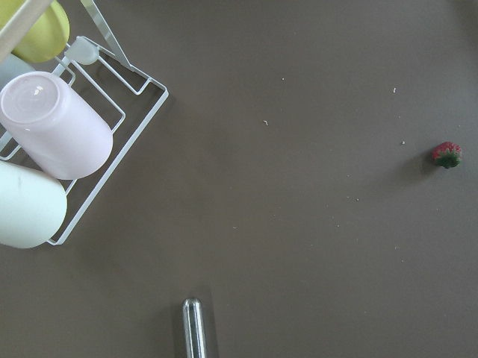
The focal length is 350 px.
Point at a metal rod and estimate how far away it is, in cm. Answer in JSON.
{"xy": [193, 321], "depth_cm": 38.3}
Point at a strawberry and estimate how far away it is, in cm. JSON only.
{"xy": [447, 154], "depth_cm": 41.6}
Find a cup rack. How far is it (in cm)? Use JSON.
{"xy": [108, 35], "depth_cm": 37.3}
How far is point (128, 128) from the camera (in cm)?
42.9
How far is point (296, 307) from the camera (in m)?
0.406
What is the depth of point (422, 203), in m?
0.432
